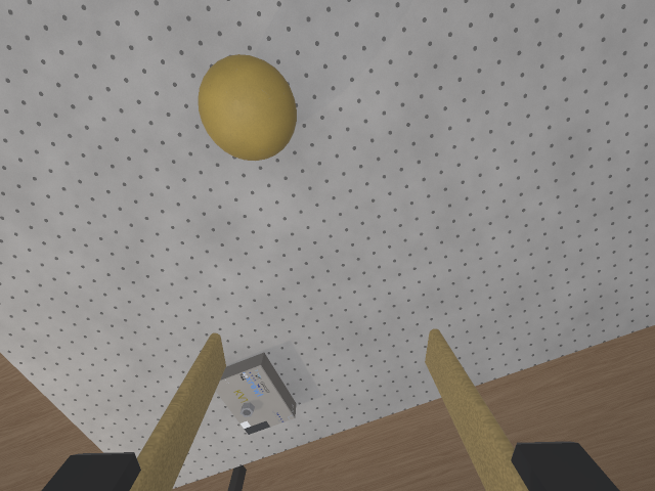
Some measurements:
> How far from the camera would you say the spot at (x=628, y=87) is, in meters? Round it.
Roughly 0.23 m from the viewpoint.
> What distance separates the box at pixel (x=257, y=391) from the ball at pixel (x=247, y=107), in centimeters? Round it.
Around 28 cm.
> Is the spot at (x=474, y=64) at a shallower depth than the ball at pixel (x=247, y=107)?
no
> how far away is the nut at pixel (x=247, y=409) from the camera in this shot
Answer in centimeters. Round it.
Looks like 29 cm.
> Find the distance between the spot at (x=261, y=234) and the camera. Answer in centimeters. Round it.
25 cm.
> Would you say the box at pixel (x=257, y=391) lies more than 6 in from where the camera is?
yes
